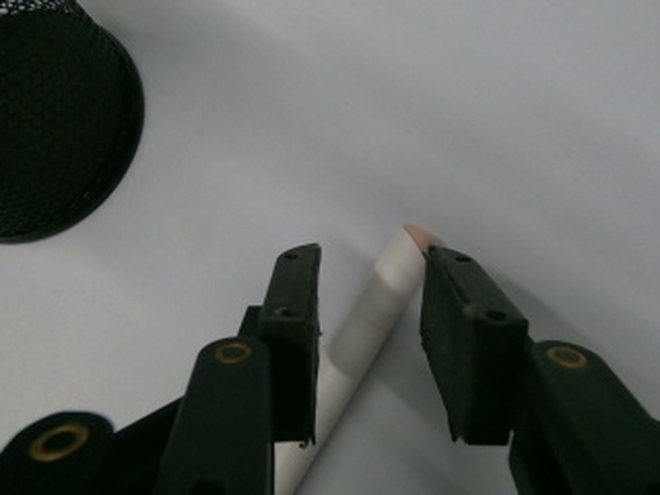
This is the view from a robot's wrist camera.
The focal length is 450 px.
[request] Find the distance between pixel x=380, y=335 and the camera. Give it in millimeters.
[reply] 119 mm
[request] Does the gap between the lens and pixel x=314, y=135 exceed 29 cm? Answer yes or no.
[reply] no
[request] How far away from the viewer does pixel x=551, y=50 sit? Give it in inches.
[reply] 5.4 in
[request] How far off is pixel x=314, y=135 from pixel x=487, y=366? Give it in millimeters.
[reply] 94 mm
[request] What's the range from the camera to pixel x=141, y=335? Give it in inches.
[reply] 5.4 in
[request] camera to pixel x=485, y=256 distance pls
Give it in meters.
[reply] 0.128 m
